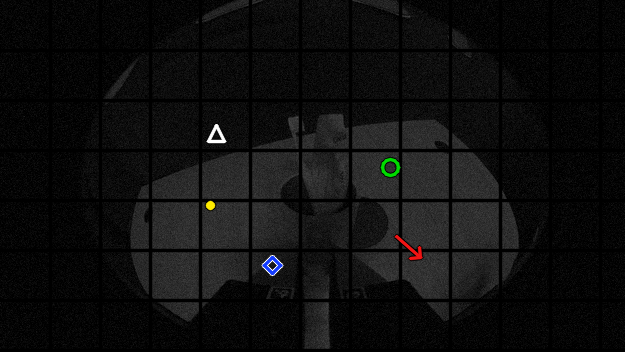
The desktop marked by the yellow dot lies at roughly 28.2 cm from the camera.
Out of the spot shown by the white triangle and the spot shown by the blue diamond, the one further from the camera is the spot shown by the white triangle.
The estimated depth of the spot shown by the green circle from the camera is 31.3 cm.
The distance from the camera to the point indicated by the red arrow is 19.2 cm.
